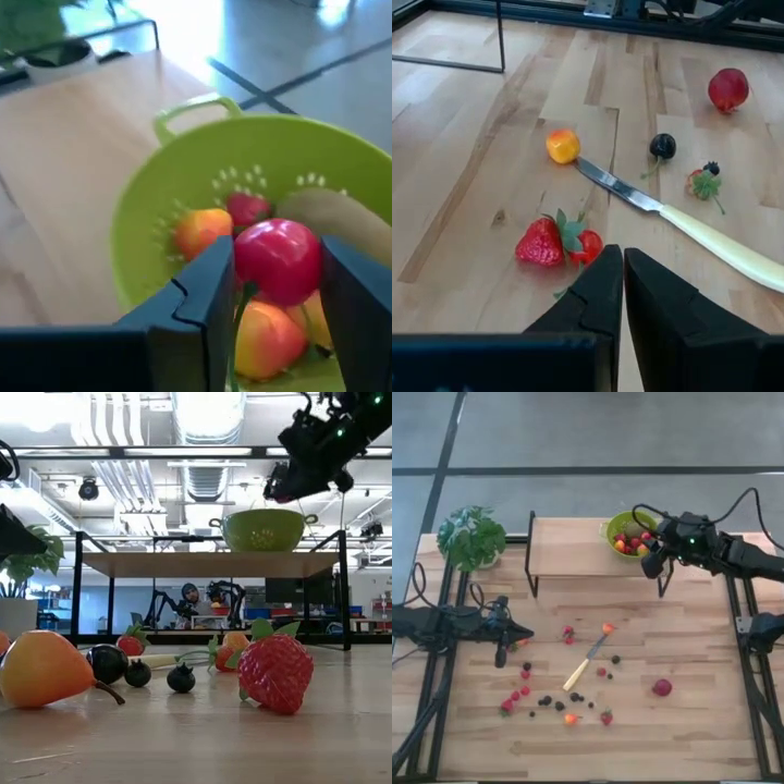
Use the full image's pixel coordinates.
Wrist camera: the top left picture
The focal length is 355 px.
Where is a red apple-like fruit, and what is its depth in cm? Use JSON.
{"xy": [278, 259], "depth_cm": 9.8}
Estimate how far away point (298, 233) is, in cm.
10.3
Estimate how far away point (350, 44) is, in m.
2.631
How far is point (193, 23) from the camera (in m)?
2.719
